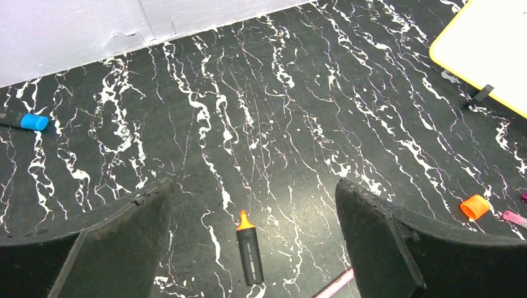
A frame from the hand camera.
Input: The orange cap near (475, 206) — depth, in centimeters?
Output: Close to 39.2 cm.
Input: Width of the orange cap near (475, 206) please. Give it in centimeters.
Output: roughly 3.5 cm
